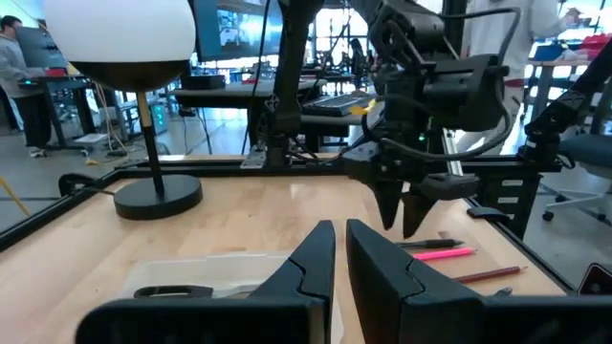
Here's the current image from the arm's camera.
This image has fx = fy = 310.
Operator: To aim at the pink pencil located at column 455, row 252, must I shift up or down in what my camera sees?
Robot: Down.
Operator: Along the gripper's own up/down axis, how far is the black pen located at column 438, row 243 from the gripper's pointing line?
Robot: Down: 18.4 cm.
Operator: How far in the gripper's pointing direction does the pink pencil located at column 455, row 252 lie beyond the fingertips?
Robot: 26.3 cm.
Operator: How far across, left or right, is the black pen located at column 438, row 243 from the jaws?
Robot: Right: 17.3 cm.
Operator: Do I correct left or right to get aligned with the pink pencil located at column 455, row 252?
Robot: Right.
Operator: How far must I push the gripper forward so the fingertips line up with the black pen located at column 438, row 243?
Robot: 28.3 cm.
